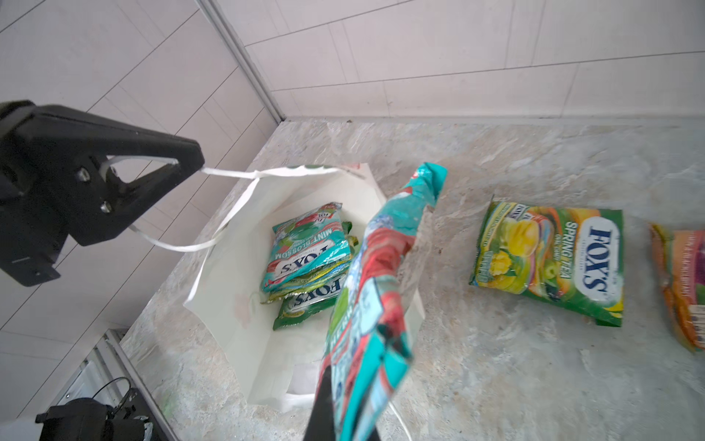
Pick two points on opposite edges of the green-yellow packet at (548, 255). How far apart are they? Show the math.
Real size: about 11.6 cm
Opposite edges: (545, 301), (553, 207)
Size in pixels = sqrt((553 - 545)^2 + (301 - 207)^2) = 94 px
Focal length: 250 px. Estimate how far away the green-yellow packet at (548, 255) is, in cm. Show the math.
Distance from the camera = focal length * real size / size in pixels = 250 * 11.6 / 94 = 30.9 cm
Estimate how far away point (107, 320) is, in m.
0.607
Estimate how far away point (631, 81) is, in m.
0.363
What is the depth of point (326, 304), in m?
0.338
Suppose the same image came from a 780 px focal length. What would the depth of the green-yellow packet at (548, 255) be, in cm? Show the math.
Distance from the camera = focal length * real size / size in pixels = 780 * 11.6 / 94 = 96.3 cm
